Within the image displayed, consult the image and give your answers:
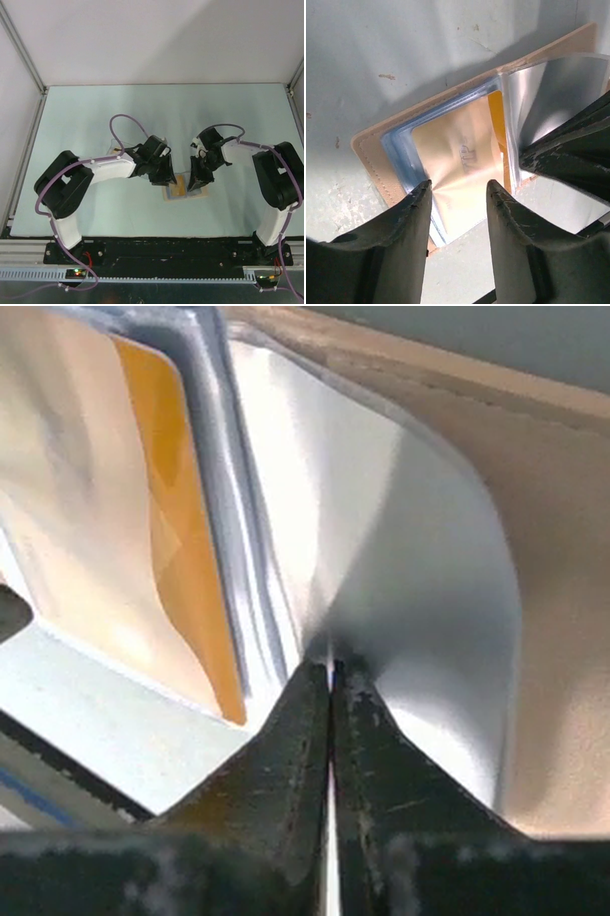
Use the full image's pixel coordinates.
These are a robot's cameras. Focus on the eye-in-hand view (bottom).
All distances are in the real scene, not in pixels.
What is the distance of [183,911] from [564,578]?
0.074 meters

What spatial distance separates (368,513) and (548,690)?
1.29 inches

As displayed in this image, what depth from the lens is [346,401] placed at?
3.85 inches

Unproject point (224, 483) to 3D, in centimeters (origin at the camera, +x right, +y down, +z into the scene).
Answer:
(-1.1, -1.8, 12.2)

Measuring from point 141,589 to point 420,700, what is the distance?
0.186 feet

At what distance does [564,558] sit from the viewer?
0.313ft

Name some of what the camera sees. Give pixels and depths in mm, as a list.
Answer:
- orange-yellow credit card [161, 495]: 132 mm

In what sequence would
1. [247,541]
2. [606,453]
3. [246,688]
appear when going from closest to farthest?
[606,453], [247,541], [246,688]

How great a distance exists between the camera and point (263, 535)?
4.94 inches

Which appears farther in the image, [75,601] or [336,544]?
[75,601]

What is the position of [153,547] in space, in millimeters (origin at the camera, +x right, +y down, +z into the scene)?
(-25, -11, 144)

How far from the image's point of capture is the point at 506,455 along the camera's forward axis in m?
0.091

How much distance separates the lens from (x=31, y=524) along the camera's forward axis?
16.7 cm

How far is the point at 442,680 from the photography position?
123mm

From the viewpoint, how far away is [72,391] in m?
0.128

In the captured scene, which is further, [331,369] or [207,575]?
[207,575]

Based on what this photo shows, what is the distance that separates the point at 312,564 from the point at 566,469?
0.147ft

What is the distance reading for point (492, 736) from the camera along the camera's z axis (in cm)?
12.5
